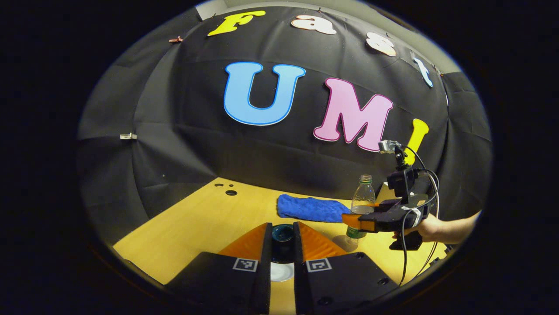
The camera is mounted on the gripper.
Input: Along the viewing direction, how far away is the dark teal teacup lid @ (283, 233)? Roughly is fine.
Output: about 12 cm
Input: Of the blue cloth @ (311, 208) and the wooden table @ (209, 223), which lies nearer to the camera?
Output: the wooden table
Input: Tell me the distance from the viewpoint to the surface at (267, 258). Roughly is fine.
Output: about 7 cm
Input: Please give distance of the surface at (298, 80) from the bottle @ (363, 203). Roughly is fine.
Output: about 54 cm
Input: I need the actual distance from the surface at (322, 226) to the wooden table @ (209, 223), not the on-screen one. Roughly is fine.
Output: about 40 cm
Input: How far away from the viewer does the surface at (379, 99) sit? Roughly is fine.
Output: about 47 cm
